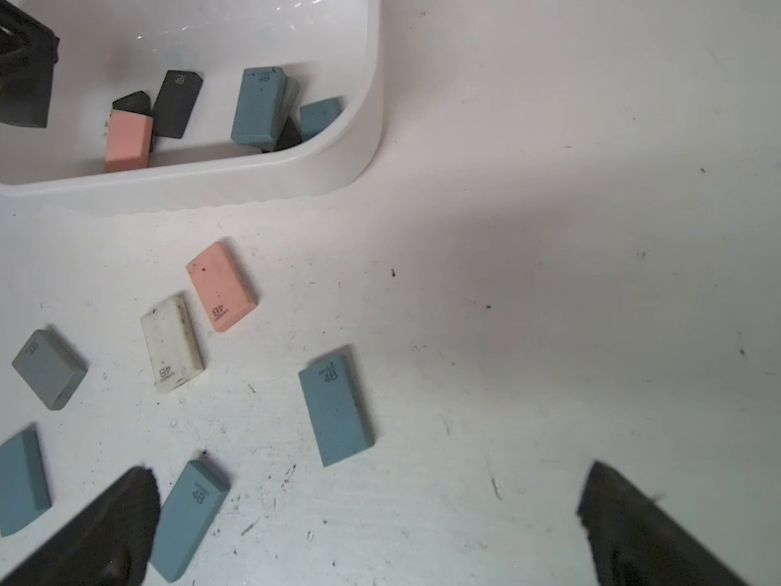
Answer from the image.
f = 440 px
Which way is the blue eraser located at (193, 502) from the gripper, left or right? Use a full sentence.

Compared with the jaws, the blue eraser located at (193, 502) is off to the left.

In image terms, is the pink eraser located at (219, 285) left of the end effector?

yes

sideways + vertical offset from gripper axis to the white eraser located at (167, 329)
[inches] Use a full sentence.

Move the gripper 4.6 inches to the left and 2.7 inches down.

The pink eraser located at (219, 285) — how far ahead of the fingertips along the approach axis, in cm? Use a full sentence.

The gripper's remaining advance to be level with the pink eraser located at (219, 285) is 15.1 centimetres.

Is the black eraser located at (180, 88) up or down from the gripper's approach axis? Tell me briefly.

Move up.

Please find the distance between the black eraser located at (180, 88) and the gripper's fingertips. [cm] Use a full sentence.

The black eraser located at (180, 88) is located 28.6 centimetres from the end effector's fingertips.

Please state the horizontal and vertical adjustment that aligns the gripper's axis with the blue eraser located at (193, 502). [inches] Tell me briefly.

Shift 3.5 inches to the left and 4.7 inches down.

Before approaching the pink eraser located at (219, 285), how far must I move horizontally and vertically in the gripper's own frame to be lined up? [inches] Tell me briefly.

Shift 3.4 inches to the left and 1.8 inches down.

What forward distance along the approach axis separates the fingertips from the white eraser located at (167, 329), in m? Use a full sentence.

The axial distance from the jaws to the white eraser located at (167, 329) is 0.140 metres.

